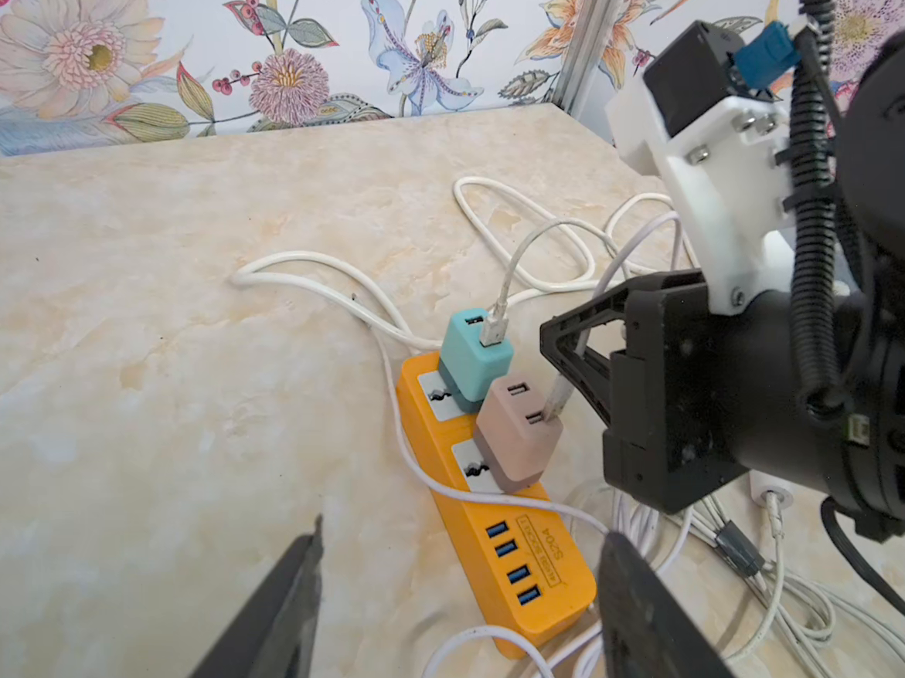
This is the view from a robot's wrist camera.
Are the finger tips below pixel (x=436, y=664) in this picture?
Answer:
No.
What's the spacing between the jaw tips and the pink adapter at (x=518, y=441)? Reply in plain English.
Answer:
The gap is 17.0 centimetres.
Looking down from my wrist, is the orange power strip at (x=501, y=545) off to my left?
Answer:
No
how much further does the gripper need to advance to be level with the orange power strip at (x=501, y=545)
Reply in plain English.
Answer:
I'd say 10.5 centimetres.
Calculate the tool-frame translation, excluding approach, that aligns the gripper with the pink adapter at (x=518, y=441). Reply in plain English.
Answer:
The alignment correction needed for the pink adapter at (x=518, y=441) in the gripper frame is 2.8 centimetres to the right and 10.1 centimetres down.
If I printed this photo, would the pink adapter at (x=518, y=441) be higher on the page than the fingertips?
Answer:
Yes.
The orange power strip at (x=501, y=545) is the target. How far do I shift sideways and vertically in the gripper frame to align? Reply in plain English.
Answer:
Shift 1.9 centimetres to the right and 13.6 centimetres down.
